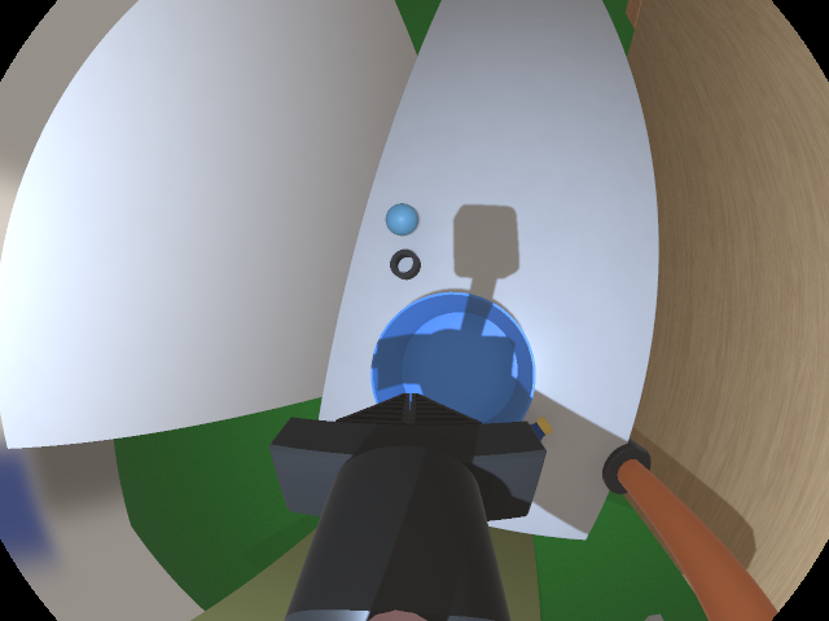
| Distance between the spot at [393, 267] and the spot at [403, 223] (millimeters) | 77 mm |
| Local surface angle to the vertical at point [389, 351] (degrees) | 10 degrees |
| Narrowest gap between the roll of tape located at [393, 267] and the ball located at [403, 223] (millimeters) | 24 mm |
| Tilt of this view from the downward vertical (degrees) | 17 degrees |
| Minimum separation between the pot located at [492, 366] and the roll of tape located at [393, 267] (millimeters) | 72 mm |
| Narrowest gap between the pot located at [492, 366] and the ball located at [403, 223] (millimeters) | 135 mm |
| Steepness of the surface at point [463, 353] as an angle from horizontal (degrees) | 0 degrees |
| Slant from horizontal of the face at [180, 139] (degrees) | 90 degrees |
